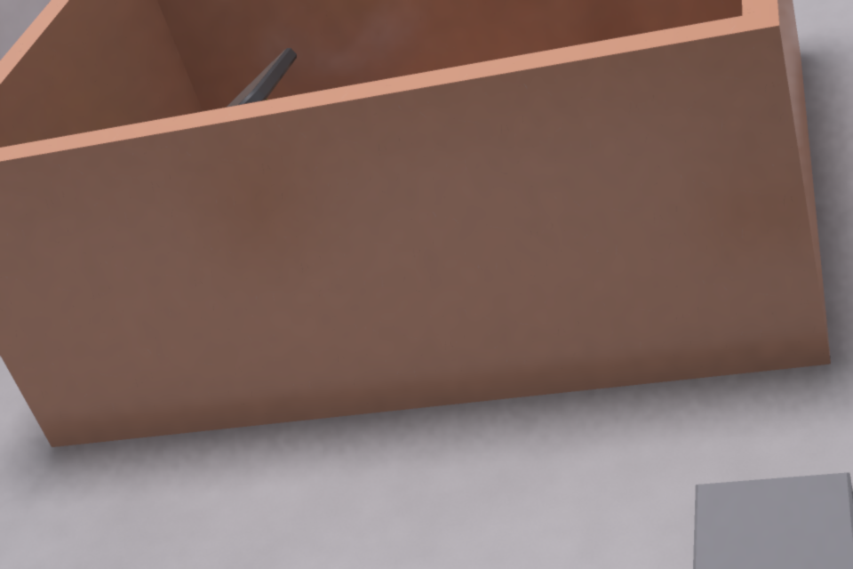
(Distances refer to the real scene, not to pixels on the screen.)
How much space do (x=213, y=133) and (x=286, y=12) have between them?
30.1 centimetres

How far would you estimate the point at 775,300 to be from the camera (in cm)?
62.8

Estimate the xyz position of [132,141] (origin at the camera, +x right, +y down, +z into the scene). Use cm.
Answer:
(-13.0, -6.3, 63.3)

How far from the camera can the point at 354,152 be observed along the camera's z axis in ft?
2.024

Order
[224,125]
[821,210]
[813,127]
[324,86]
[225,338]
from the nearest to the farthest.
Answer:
1. [224,125]
2. [225,338]
3. [821,210]
4. [813,127]
5. [324,86]

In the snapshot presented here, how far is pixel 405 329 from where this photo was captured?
0.671 m

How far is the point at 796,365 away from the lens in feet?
2.123

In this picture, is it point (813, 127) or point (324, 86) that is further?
point (324, 86)

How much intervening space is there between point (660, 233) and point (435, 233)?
9.8 cm

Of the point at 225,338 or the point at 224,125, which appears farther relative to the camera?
the point at 225,338

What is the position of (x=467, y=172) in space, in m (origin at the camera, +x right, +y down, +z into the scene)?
(0.018, -0.048, 0.614)

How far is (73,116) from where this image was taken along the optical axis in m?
0.796

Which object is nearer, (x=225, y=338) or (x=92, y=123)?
(x=225, y=338)

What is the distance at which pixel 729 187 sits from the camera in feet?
1.960

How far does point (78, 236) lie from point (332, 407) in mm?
148

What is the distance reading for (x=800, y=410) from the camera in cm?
62.5

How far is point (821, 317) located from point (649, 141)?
0.116 m

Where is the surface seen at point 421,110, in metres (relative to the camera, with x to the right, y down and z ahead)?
(-0.002, -0.073, 0.599)

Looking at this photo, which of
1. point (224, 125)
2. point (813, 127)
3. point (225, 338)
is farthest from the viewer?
point (813, 127)

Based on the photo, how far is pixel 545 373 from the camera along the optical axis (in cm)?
67.4

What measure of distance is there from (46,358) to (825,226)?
1.309 ft

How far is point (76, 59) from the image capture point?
808 mm

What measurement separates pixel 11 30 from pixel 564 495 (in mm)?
3291
